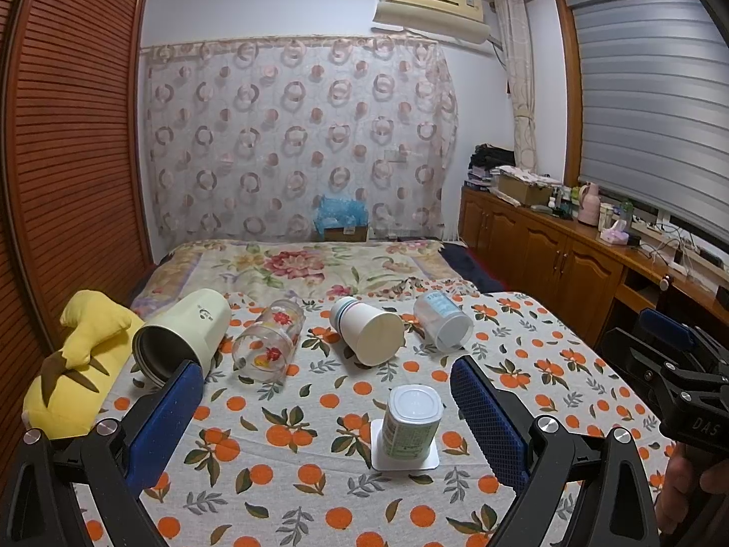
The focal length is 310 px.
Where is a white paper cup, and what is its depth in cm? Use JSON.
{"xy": [374, 332], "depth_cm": 34.8}
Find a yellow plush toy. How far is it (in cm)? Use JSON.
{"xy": [78, 373], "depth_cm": 40.2}
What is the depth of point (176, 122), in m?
1.843
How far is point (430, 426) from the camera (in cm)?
21.4
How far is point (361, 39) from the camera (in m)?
1.743
